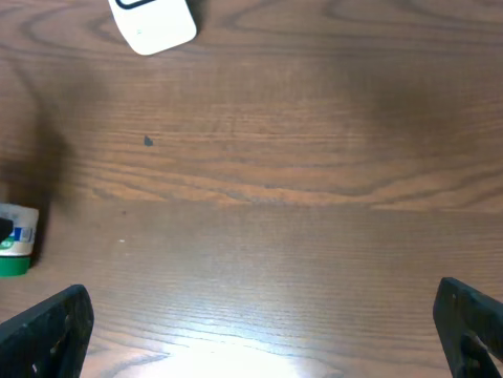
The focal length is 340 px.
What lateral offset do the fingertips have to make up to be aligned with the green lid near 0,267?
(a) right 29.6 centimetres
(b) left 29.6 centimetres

b

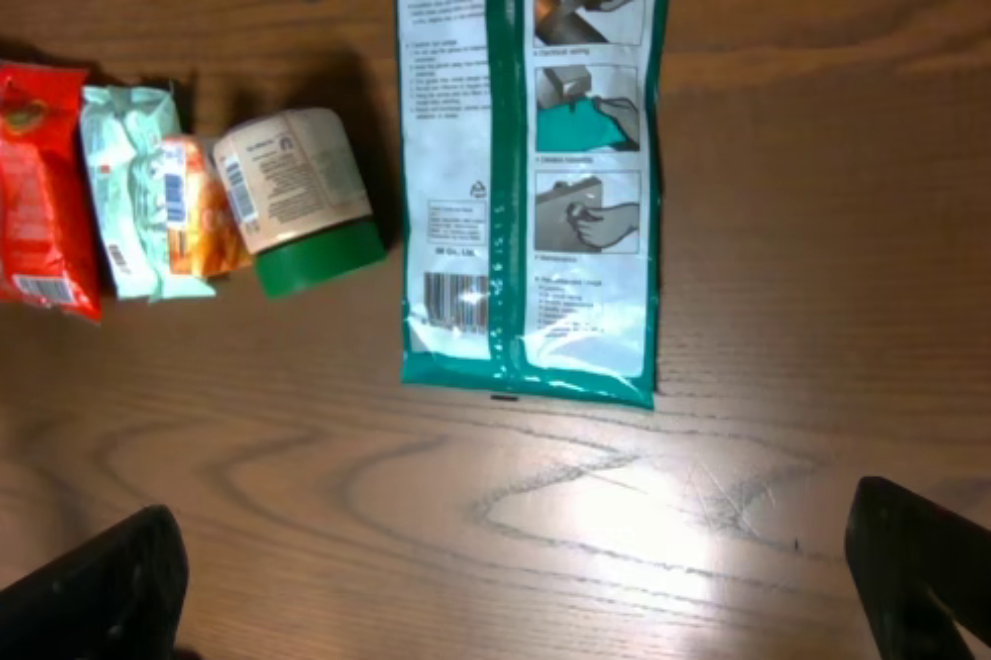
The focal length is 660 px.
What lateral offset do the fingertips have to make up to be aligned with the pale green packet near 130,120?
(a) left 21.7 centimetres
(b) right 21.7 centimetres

a

